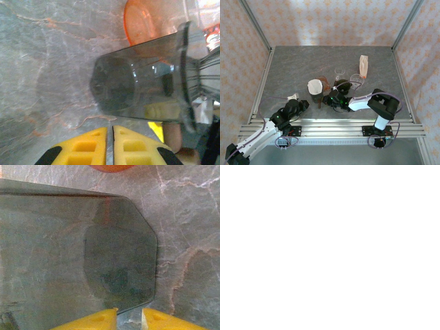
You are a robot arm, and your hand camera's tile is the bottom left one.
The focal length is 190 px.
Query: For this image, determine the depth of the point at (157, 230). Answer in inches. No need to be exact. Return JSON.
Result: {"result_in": 4}
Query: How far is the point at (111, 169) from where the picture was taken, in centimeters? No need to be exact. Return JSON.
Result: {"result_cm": 14}
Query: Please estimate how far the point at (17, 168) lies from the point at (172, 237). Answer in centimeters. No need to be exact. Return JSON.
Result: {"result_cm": 36}
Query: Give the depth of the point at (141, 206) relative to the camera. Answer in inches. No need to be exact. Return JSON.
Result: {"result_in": 5}
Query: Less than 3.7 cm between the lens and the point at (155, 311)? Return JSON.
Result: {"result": false}
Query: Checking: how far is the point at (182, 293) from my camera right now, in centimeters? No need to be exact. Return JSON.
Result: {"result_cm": 10}
